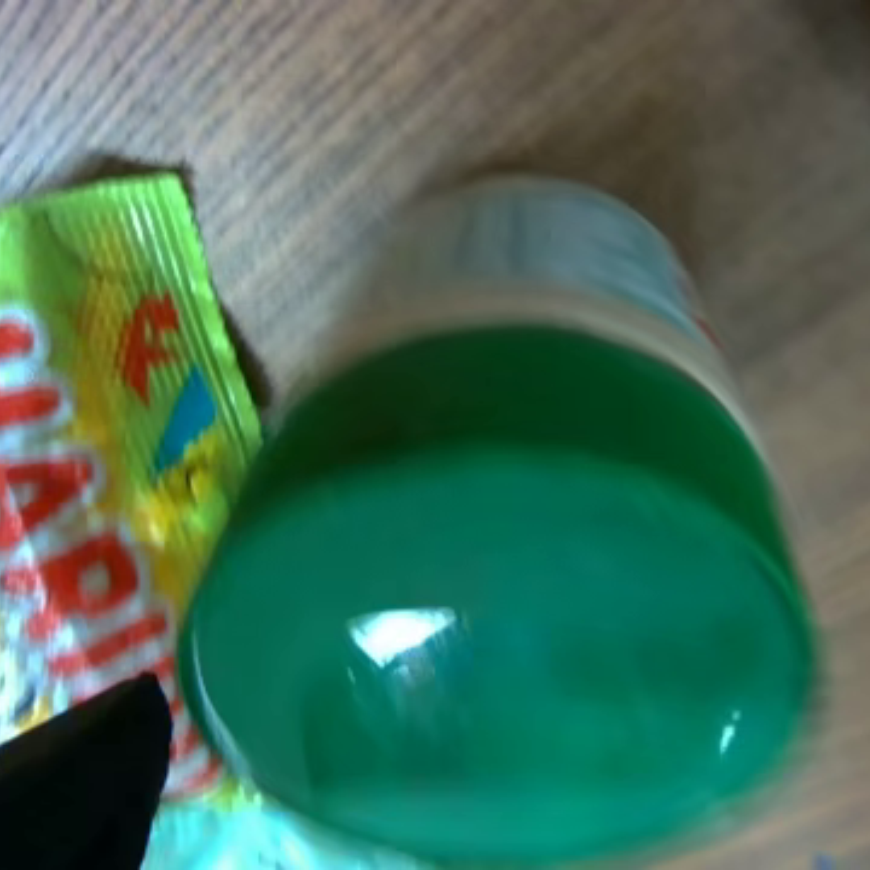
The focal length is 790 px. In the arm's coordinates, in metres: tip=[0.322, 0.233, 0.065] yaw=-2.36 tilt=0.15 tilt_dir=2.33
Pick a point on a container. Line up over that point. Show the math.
Container: pixel (499, 639)
Going straight down, the gripper lands at: (542, 719)
Offset right in the image: about -0.004 m
Offset up in the image: about 0.025 m
Image right, in the arm's axes = (cos(yaw), sin(yaw)) = (cos(-2.36), sin(-2.36)) = (-0.710, -0.704)
Image up, in the arm's axes = (-sin(yaw), cos(yaw)) = (0.704, -0.710)
Move = offset right * image right + offset up * image up = -0.004 * (-0.710, -0.704) + 0.025 * (0.704, -0.710) = (0.020, -0.015) m
New position = tip + move = (0.322, 0.233) + (0.020, -0.015) = (0.342, 0.218) m
Distance to move = sqrt(0.020^2 + (-0.015)^2) = 0.025 m
Lined up to begin with (within 0.02 m)? 0.025 >= 0.02, so no
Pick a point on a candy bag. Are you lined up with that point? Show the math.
Candy bag: pixel (22, 433)
Going straight down, the gripper lands at: (542, 719)
Offset right in the image: about -0.089 m
Offset up in the image: about 0.008 m
Image right, in the arm's axes = (cos(yaw), sin(yaw)) = (cos(-2.36), sin(-2.36)) = (-0.710, -0.704)
Image up, in the arm's axes = (-sin(yaw), cos(yaw)) = (0.704, -0.710)
Move = offset right * image right + offset up * image up = -0.089 * (-0.710, -0.704) + 0.008 * (0.704, -0.710) = (0.069, 0.057) m
New position = tip + move = (0.322, 0.233) + (0.069, 0.057) = (0.391, 0.290) m
Distance to move = sqrt(0.069^2 + 0.057^2) = 0.089 m
Lined up (within 0.02 m)? 0.089 >= 0.02, so no
